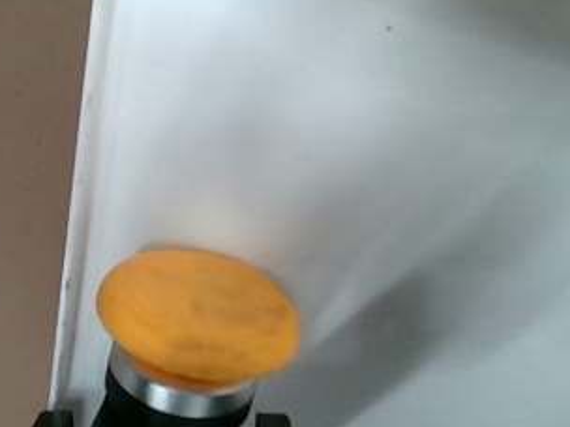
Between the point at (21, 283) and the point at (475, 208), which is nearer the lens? the point at (475, 208)
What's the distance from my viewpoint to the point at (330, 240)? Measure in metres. approx. 0.155 meters
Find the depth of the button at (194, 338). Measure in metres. approx. 0.132 meters
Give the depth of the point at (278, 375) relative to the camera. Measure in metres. approx. 0.169 meters
